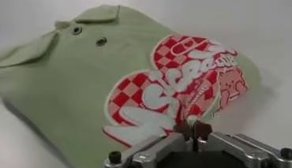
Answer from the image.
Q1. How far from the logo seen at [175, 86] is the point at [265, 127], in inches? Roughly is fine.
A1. Looks like 4in.

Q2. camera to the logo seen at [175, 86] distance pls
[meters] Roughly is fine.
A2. Close to 0.27m.

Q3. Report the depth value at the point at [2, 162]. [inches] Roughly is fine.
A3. Depth: 10in.

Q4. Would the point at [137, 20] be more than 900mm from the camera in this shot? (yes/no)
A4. No

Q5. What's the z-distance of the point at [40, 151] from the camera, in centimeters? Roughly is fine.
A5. Approximately 26cm.

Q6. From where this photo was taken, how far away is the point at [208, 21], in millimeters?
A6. The point at [208, 21] sits about 429mm away.

